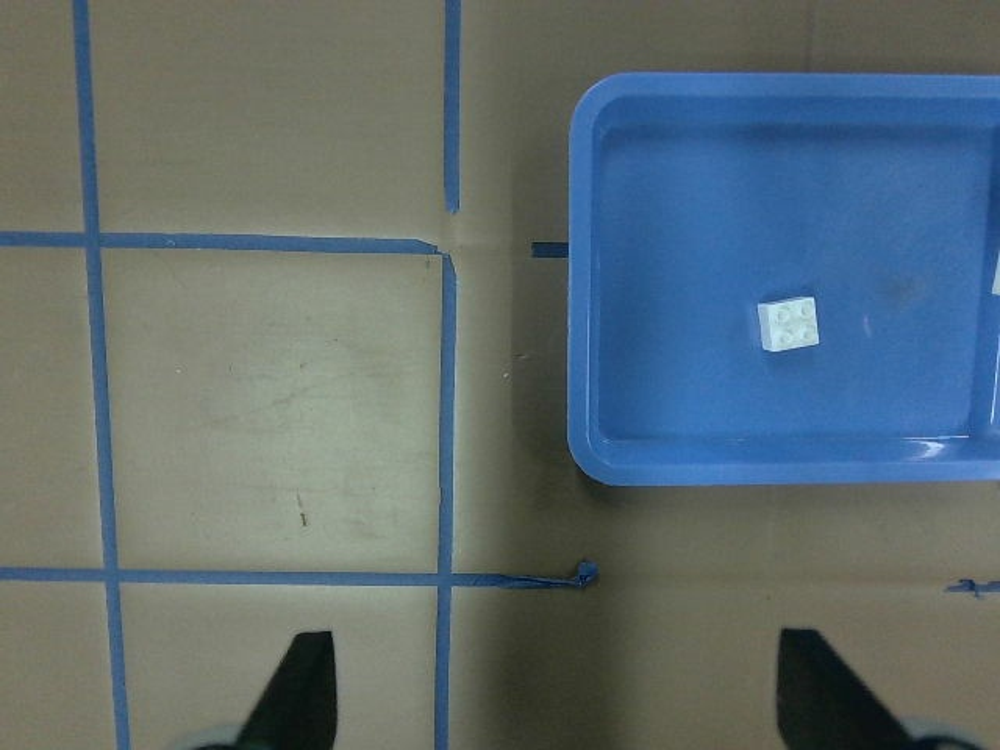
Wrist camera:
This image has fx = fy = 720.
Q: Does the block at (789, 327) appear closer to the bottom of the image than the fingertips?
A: No.
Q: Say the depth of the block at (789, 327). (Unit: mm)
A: 487 millimetres.
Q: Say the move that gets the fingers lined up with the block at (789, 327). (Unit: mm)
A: Right by 177 millimetres, up by 54 millimetres.
